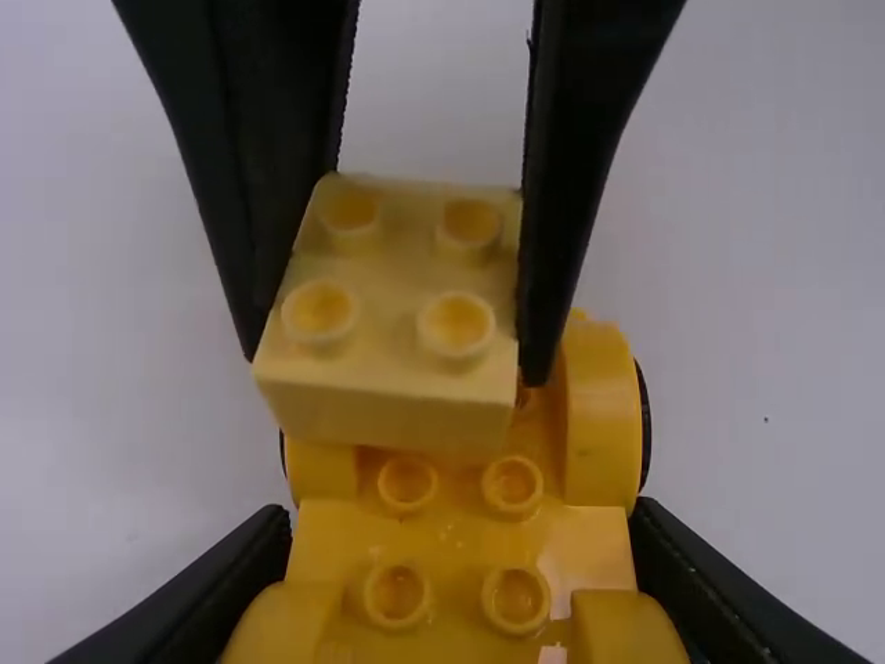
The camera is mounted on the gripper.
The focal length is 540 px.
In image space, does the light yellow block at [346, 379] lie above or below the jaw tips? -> Above.
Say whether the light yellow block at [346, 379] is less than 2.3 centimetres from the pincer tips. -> No.
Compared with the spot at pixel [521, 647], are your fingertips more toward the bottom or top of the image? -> Top.
